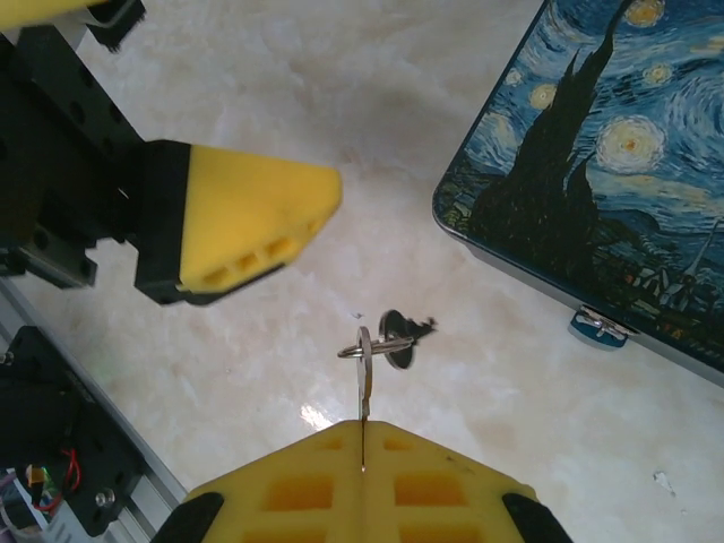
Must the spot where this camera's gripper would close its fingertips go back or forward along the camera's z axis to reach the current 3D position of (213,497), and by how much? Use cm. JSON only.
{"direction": "back", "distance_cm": 3.0}

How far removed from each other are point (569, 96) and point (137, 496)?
1.257 ft

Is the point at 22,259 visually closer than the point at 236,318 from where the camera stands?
Yes

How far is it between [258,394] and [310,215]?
19.1 centimetres

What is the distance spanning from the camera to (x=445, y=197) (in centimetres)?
19.6

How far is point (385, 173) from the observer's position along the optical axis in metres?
0.294

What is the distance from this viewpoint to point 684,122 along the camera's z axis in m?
0.162

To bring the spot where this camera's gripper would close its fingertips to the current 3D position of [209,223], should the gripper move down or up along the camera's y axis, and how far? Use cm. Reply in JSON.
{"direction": "up", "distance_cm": 5.4}

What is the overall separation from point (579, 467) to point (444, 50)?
0.261 m

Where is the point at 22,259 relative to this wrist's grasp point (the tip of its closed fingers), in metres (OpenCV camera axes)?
(-0.098, -0.040, 0.033)

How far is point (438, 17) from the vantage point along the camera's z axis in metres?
0.297

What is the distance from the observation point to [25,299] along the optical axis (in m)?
0.431

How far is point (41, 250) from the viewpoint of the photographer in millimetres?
128

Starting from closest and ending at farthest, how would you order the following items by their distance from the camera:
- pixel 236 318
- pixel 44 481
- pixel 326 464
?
pixel 326 464, pixel 236 318, pixel 44 481

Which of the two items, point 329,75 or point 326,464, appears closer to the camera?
point 326,464

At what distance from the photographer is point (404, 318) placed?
0.273 m

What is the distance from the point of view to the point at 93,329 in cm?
38.4

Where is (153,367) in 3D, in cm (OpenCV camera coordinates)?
(-16.5, 7.1, 34.8)

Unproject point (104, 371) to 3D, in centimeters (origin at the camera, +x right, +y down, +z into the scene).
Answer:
(-21.6, 8.0, 37.0)

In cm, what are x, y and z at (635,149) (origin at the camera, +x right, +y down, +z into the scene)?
(10.4, -4.8, 16.8)

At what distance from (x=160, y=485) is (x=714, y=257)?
36.2 centimetres

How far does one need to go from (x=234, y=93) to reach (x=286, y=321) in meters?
0.197

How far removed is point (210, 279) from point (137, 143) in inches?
2.43

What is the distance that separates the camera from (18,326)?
429 millimetres

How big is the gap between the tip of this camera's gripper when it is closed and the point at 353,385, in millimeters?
188

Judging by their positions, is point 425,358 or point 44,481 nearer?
point 425,358

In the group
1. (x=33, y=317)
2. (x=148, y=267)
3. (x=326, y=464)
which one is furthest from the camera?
(x=33, y=317)
